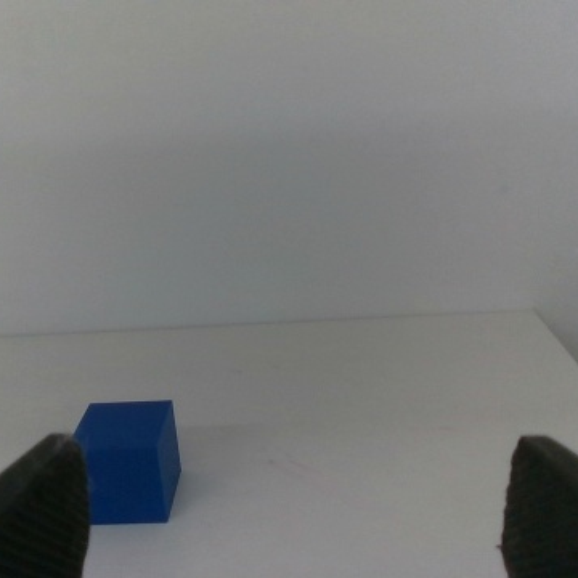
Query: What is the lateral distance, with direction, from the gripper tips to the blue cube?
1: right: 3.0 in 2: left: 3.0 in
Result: 2: left: 3.0 in
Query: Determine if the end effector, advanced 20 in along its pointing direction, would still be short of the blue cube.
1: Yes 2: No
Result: 2: No
